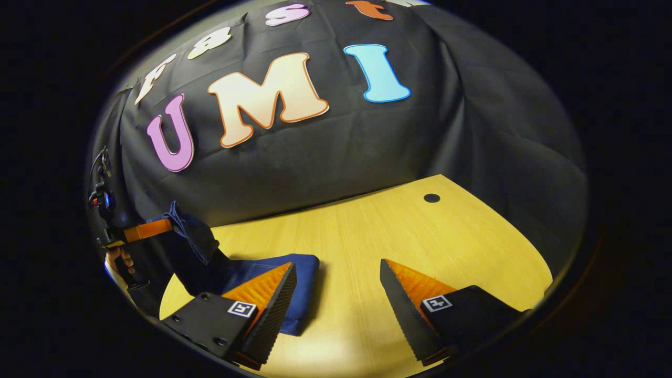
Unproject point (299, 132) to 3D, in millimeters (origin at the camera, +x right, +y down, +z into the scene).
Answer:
(-119, -220, 499)

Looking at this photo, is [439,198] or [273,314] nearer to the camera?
[273,314]

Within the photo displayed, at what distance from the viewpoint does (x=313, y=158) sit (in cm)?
54.7

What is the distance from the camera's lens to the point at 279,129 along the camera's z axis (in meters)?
0.481

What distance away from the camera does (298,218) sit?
0.617 m

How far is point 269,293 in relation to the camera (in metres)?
0.091

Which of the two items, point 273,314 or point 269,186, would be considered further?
point 269,186

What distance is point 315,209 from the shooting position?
64.1 centimetres

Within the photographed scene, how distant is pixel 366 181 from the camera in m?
0.611

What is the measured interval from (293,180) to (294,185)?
21 millimetres

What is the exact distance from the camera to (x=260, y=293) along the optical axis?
0.088 metres

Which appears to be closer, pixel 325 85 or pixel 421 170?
pixel 325 85

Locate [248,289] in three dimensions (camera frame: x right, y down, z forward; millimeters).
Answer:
(-65, 79, 91)

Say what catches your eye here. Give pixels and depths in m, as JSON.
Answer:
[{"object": "bench", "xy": [399, 231], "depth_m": 0.416}]

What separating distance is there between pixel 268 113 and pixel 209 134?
0.750 ft

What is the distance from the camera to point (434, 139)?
55.7cm

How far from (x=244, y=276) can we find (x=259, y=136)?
18.40 inches

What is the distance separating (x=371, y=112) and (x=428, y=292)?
0.566 metres
